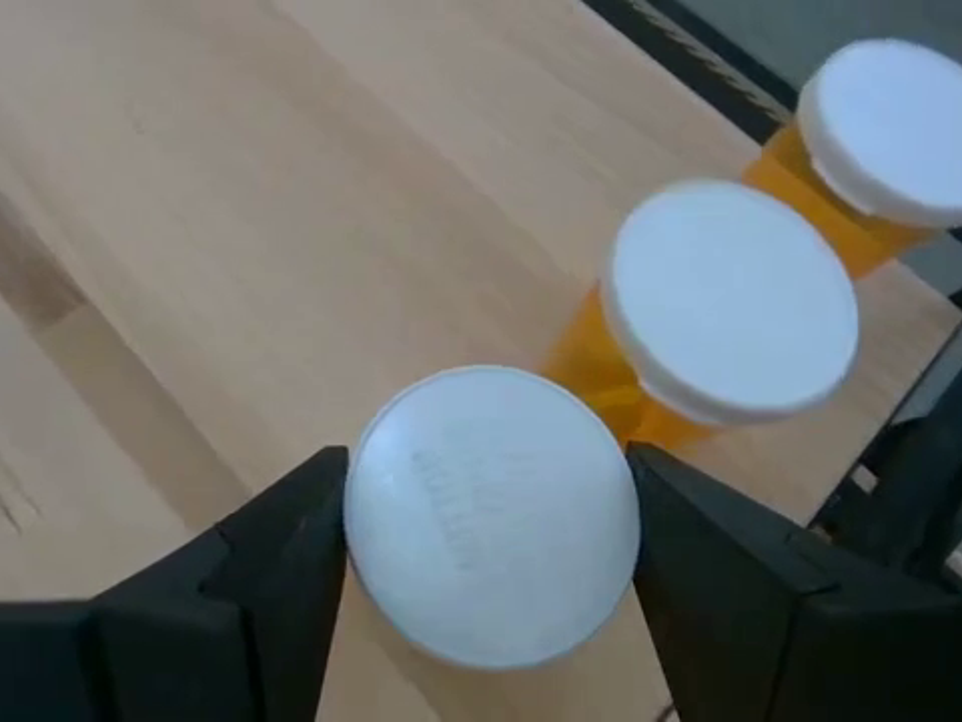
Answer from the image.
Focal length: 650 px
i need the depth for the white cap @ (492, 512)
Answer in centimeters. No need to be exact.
about 10 centimeters
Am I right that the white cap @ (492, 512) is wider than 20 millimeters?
yes
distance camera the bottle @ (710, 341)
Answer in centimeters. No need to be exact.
about 11 centimeters
